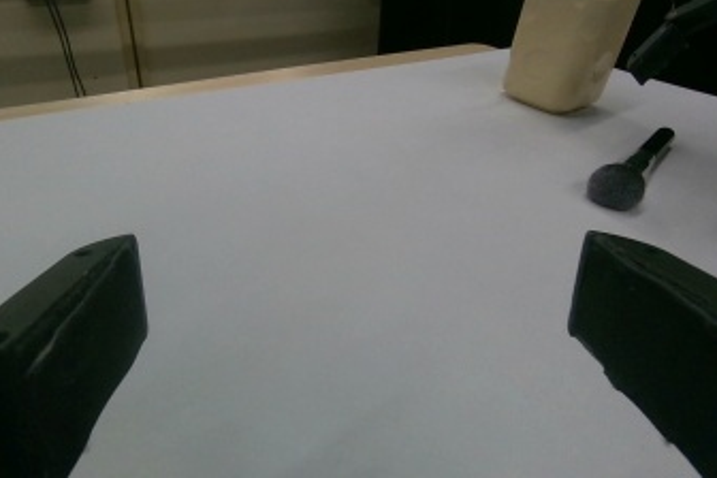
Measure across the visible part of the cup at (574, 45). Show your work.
Actual size ≈ 10.0 cm
Edge pixels: (516, 26), (615, 59)
Size in the image = √((615 − 516)² + (59 − 26)²) = 104 px
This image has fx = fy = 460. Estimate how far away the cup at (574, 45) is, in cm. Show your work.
Distance = focal length × actual size / size in the image = 460 × 10.0 / 104 = 44.2 cm
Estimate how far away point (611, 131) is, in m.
0.433
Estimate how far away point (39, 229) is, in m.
0.268
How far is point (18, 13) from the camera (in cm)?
121.1
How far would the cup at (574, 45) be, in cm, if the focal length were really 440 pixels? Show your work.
Distance = focal length × actual size / size in the image = 440 × 10.0 / 104 = 42.3 cm
